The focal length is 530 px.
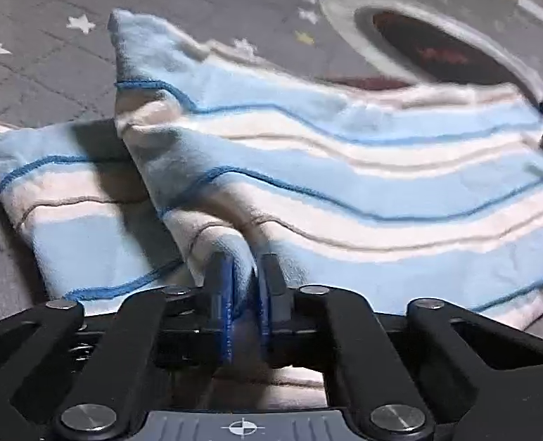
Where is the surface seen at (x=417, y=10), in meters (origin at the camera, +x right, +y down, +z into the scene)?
(0.191, -0.263, 0.616)

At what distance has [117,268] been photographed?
17.9 centimetres

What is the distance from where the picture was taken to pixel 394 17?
1.833 feet

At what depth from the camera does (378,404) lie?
6.8 centimetres

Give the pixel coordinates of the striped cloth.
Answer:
(352, 170)

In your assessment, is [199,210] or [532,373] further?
[199,210]

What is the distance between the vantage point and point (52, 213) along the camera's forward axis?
185 mm

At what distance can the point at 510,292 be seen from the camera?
230 mm

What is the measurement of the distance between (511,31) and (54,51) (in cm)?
70.9

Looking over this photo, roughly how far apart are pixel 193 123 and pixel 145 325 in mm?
123

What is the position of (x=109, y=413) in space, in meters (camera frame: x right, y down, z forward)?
(-0.021, 0.026, 0.065)

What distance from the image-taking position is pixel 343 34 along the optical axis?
0.458 metres

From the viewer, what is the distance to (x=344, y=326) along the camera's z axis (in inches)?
3.67

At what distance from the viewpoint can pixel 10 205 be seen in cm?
19.0

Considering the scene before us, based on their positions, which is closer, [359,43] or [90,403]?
[90,403]

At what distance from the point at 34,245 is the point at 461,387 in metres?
0.154

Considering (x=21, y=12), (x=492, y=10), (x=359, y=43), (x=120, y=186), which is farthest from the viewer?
(x=492, y=10)
